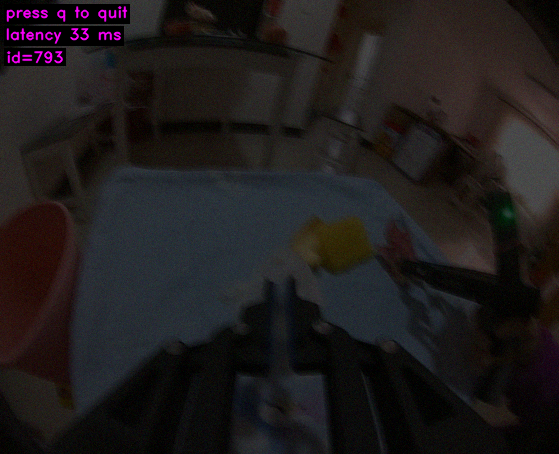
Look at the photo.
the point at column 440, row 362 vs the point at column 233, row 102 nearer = point at column 440, row 362
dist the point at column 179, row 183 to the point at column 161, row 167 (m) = 1.135
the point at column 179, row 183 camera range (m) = 0.274
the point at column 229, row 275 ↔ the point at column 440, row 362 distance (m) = 0.259
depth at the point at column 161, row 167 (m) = 1.174
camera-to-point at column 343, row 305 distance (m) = 0.204
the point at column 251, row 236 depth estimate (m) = 0.247
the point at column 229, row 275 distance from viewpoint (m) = 0.202
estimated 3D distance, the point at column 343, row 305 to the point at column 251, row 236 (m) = 0.127
